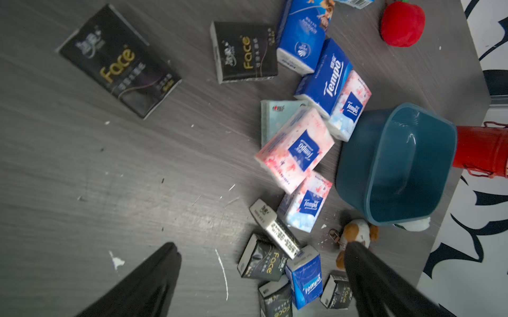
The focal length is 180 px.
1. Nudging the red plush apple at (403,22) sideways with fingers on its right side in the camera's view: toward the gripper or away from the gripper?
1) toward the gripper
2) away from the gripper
1) toward the gripper
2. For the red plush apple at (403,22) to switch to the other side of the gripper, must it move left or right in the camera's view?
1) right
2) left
2) left
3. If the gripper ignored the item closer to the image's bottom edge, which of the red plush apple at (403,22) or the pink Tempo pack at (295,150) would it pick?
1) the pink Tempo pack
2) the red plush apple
2) the red plush apple
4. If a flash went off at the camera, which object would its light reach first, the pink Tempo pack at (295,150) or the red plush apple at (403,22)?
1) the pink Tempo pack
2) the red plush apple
1) the pink Tempo pack
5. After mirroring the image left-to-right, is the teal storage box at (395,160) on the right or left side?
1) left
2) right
1) left
